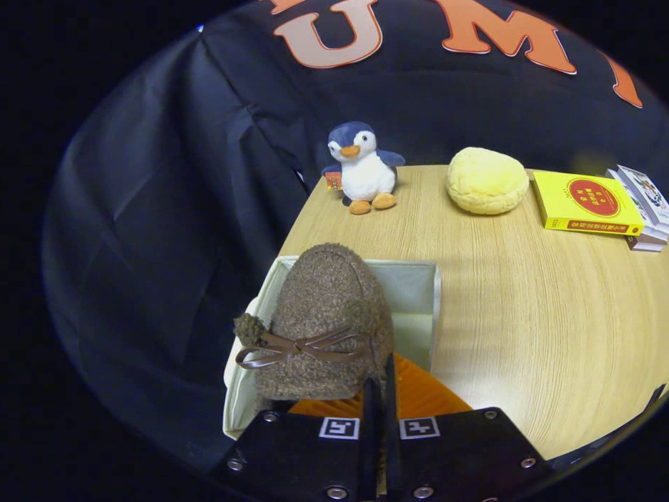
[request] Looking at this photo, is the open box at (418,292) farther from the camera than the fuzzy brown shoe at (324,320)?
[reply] yes
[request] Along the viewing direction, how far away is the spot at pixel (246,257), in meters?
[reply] 0.961 m
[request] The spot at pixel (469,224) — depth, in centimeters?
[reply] 41.1 cm
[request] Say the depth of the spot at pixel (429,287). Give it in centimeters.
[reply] 23.7 cm
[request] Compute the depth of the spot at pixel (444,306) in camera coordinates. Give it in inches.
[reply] 13.2 in
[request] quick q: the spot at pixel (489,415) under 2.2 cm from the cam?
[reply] no
